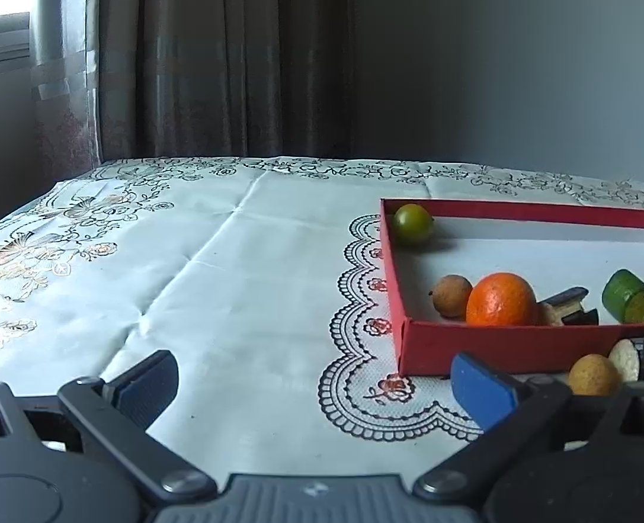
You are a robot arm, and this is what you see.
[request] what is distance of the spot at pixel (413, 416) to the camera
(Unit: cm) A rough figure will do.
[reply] 20 centimeters.
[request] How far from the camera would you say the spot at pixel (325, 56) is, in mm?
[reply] 1188 millimeters.
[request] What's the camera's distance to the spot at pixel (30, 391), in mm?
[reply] 192 millimeters.
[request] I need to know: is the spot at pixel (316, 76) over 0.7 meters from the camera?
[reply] Yep.
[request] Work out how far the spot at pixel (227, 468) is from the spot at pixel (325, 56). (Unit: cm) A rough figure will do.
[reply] 123 centimeters.
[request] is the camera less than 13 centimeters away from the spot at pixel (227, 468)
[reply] Nope.
